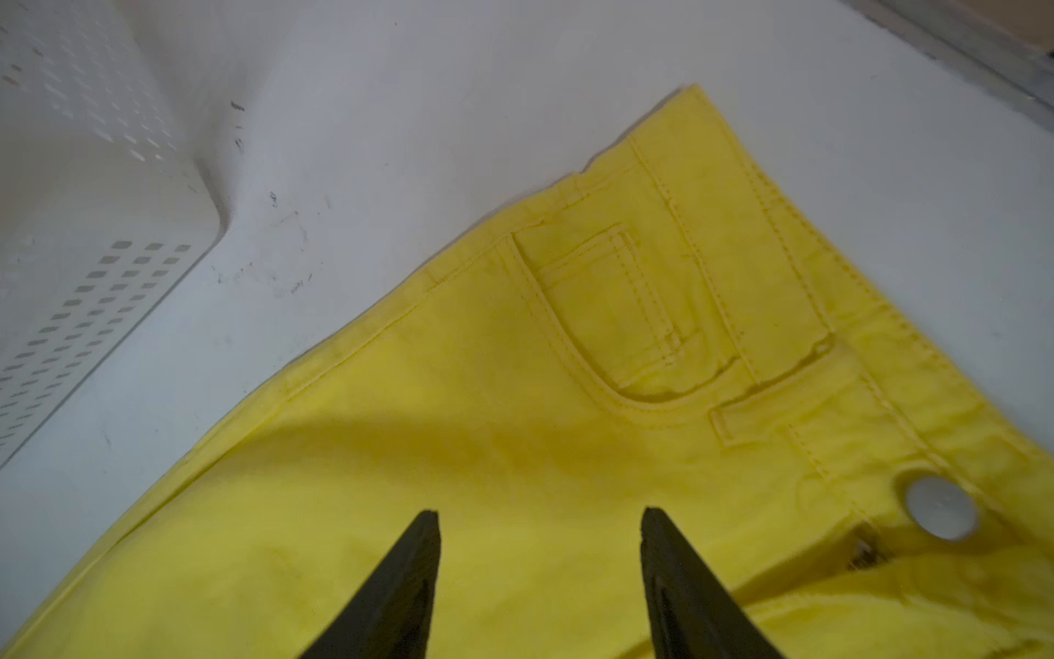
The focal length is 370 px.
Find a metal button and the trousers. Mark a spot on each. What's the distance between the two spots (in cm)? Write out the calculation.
Metal button: pixel (939, 508), depth ≈ 13.0 cm
Trousers: pixel (455, 427), depth ≈ 17.6 cm
Gap in the image plane ≈ 18.1 cm
Depth gap = 17.6 − 13.0 = 4.6 cm
Distance = √(gap in the image plane² + depth gap²) = √(18.1² + 4.6²) = 18.7 cm
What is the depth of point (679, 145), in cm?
16.2
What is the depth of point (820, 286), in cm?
14.5
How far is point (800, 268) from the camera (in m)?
0.15
